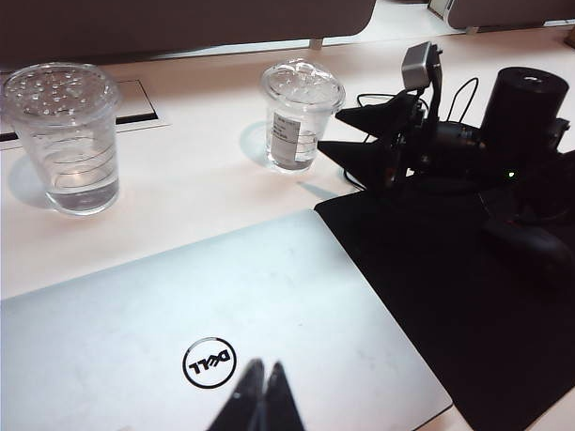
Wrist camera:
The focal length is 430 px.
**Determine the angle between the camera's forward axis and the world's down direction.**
43 deg

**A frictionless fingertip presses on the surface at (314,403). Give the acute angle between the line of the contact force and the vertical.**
2 deg

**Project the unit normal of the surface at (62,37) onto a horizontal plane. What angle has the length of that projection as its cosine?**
4 deg

